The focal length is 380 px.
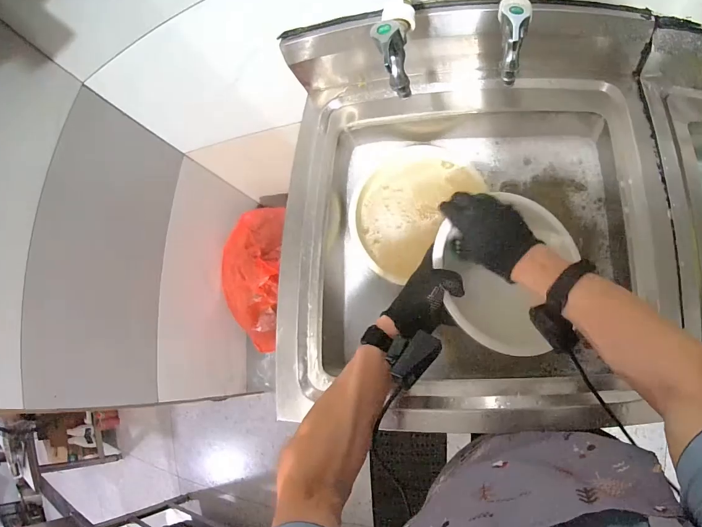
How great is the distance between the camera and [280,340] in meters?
0.574

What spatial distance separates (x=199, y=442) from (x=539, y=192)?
2.010 meters

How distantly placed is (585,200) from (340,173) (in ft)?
1.424

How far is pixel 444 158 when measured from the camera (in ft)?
2.171

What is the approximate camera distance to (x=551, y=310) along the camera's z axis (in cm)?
39.0

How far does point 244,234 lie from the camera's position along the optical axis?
1051mm

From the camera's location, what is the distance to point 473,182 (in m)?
0.636

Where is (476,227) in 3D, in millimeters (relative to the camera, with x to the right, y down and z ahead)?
(167, -50, 491)

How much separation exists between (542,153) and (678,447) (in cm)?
53.5

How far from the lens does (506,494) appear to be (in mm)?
250

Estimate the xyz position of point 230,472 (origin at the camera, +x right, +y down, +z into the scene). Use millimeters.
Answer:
(-733, 1077, 1773)

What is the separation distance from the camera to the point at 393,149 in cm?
70.3

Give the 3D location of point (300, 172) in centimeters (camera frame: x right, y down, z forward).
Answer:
(-9.1, -15.3, 63.7)

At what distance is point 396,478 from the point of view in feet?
4.375

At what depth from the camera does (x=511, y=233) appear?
474 mm
